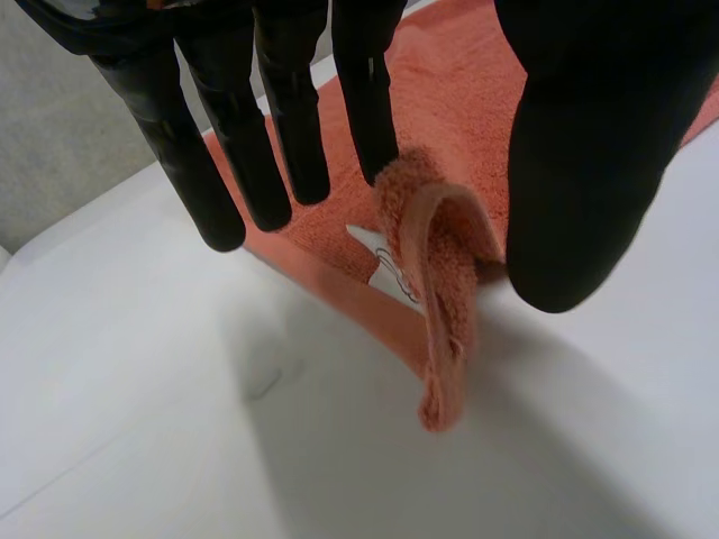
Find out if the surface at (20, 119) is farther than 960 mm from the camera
no
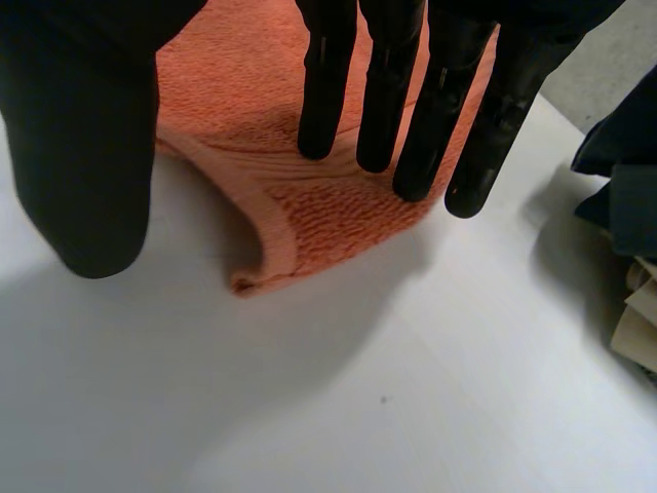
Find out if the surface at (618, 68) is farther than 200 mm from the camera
yes
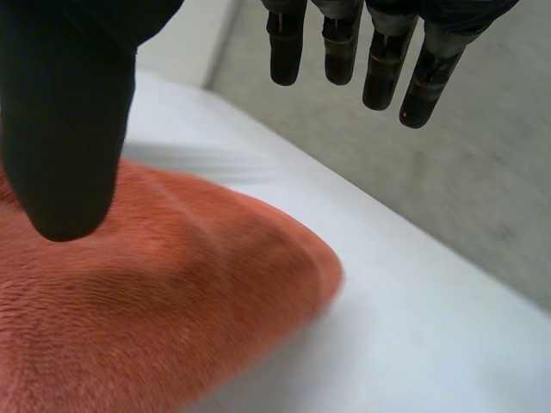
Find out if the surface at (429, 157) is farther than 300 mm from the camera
yes
